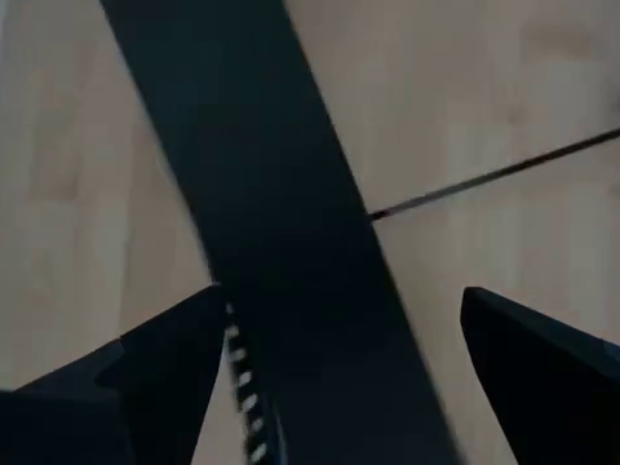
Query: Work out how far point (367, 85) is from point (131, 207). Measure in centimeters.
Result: 18.6 cm
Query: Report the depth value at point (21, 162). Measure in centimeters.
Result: That's 32.4 cm.
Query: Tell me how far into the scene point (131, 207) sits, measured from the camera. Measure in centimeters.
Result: About 29.9 cm.
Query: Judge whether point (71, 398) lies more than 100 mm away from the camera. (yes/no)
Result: no
